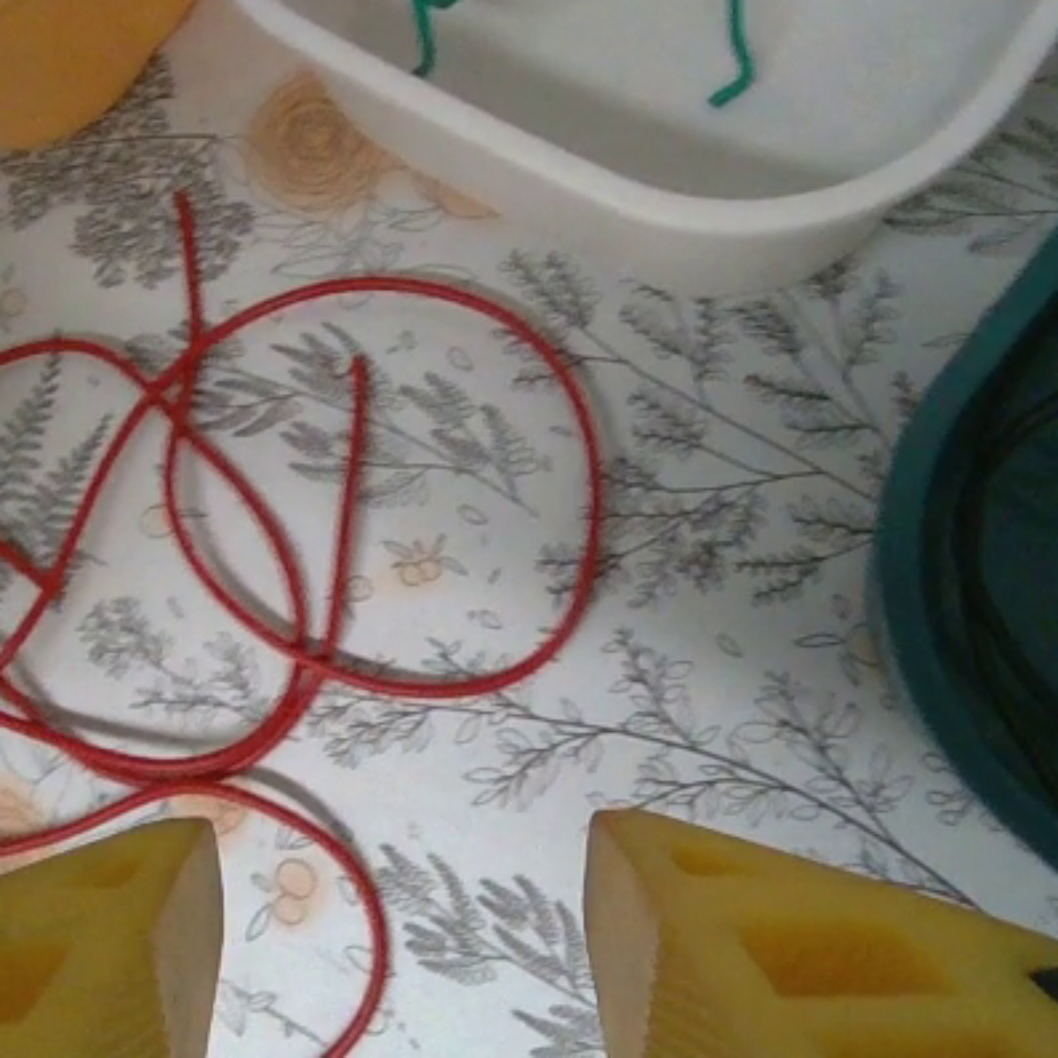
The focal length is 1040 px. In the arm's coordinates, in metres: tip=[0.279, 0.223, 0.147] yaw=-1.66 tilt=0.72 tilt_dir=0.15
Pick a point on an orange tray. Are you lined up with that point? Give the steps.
Orange tray: at (38, 33)
Where the gripper would land if lowered vertically: (529, 797)
Gap right in the picture ~ -0.095 m
Gap up in the picture ~ 0.165 m
Picture right, in the arm's axes = (cos(yaw), sin(yaw)) = (cos(-1.66), sin(-1.66)) = (-0.089, -0.996)
Picture up, in the arm's axes = (-sin(yaw), cos(yaw)) = (0.996, -0.089)
Move = gap right * picture right + gap up * picture up = -0.095 * (-0.089, -0.996) + 0.165 * (0.996, -0.089) = (0.173, 0.080) m
Goal = tip + move = (0.279, 0.223) + (0.173, 0.080) = (0.452, 0.303) m
Distance to move = sqrt(0.173**2 + 0.080**2) = 0.191 m
Lined up (within 0.02 m)? 0.191 >= 0.02, so no
